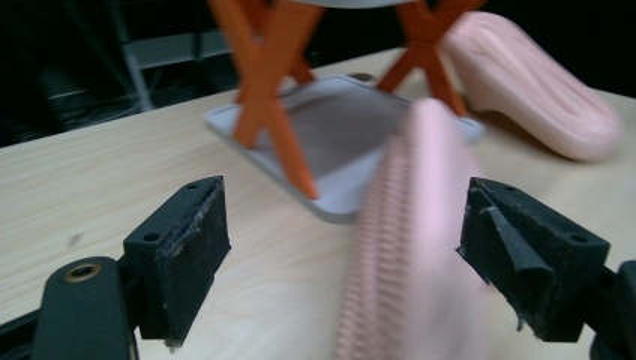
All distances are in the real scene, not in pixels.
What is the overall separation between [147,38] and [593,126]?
199.7cm

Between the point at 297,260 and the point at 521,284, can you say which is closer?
the point at 521,284

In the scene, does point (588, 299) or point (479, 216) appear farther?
point (479, 216)

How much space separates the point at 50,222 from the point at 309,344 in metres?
0.25

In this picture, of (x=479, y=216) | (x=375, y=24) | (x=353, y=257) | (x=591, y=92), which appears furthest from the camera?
(x=375, y=24)

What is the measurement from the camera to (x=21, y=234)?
264mm

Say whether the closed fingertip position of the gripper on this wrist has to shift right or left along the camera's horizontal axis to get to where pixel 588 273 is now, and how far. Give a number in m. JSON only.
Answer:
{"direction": "right", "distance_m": 0.044}

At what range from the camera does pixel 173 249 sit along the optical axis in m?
0.07

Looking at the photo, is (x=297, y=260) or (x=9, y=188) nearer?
(x=297, y=260)

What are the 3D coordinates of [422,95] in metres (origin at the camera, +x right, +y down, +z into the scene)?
(0.156, -0.127, 0.487)

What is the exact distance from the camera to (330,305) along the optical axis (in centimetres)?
21.1

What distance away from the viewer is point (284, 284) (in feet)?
0.73

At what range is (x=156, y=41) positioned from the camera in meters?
1.74

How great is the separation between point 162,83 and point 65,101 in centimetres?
57.8

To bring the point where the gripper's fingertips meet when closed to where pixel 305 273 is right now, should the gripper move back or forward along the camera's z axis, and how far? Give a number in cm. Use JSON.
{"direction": "forward", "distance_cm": 11.8}

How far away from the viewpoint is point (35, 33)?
1604mm

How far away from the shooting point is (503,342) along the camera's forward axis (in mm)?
189

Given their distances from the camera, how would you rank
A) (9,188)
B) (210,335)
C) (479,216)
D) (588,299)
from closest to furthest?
(588,299) → (479,216) → (210,335) → (9,188)

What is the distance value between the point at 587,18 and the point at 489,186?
2.447 feet

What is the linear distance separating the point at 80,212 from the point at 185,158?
0.11 metres

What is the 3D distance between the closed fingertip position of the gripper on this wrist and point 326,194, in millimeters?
172

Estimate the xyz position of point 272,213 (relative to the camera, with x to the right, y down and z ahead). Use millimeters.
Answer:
(-39, 29, 281)

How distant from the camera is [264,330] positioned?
19.7 centimetres

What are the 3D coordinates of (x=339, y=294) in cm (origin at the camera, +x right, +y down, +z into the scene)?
(1.4, 7.6, 21.7)

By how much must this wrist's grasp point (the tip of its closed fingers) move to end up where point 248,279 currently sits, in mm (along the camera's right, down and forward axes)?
(-58, 62, 113)

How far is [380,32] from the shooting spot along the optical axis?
60.59 inches
